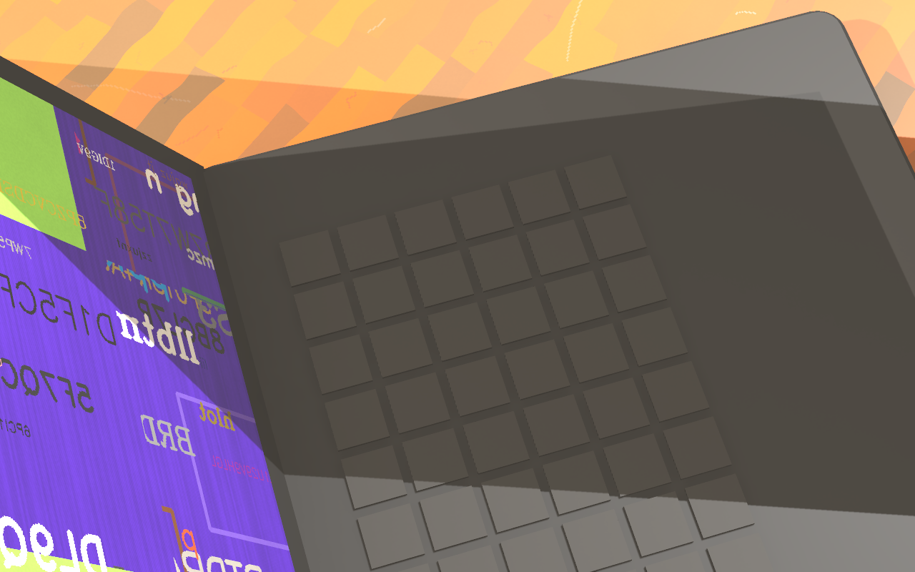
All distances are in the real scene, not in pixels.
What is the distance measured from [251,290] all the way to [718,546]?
0.537 feet

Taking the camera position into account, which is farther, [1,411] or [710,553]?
[710,553]

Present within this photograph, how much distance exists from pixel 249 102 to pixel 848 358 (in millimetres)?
216

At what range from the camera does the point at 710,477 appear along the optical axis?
1.660ft

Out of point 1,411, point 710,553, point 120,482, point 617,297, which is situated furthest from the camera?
point 617,297

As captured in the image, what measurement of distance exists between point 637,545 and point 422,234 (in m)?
0.120

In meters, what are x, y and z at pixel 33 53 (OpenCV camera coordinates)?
(-0.146, -0.080, 0.587)

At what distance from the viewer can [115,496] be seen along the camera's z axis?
42.4 cm

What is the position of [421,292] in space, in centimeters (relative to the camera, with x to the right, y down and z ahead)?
(-1.1, 0.2, 53.2)

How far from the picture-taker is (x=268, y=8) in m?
0.595

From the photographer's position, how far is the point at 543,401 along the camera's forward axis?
0.517 m

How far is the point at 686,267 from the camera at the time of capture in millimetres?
536

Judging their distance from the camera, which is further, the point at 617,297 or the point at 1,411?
the point at 617,297

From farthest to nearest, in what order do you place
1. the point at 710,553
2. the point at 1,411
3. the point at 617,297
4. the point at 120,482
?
the point at 617,297, the point at 710,553, the point at 120,482, the point at 1,411

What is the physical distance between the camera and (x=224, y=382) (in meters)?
0.499

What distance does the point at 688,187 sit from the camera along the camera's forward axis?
1.801ft

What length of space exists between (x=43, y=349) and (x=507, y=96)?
20.0cm

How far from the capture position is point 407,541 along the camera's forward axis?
49.7 centimetres

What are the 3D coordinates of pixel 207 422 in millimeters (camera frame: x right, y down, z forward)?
(-70, 38, 480)

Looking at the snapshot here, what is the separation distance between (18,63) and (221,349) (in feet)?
0.482

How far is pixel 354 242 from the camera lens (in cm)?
54.0

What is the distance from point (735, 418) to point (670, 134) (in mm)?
101

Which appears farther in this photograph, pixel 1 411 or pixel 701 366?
pixel 701 366
